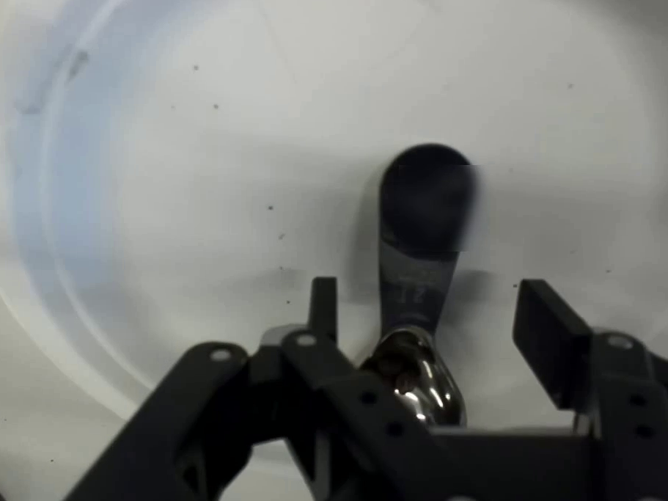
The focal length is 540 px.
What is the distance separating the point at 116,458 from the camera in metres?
0.086

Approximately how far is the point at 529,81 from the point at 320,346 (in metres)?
0.090

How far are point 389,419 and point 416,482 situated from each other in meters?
0.017

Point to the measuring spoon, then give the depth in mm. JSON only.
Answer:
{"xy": [415, 285], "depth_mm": 174}

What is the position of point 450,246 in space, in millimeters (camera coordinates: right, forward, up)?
(36, 167, 1)

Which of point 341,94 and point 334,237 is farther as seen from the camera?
point 334,237

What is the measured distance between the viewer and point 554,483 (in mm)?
84

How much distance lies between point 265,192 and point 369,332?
0.066m

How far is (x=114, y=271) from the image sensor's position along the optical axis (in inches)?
6.73

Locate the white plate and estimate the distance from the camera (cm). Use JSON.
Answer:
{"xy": [207, 194], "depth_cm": 16.1}

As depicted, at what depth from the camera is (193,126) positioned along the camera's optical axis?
14.9 cm

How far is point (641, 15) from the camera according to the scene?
0.440 feet

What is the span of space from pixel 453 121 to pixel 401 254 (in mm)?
43

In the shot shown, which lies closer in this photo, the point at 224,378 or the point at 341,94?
the point at 224,378

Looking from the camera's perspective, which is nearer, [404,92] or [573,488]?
[573,488]

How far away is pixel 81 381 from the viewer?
0.176 metres

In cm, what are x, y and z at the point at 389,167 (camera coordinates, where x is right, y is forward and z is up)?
(1.6, 15.7, 2.4)

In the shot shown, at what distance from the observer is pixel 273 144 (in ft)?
0.501

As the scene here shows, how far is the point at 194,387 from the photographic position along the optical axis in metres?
0.104
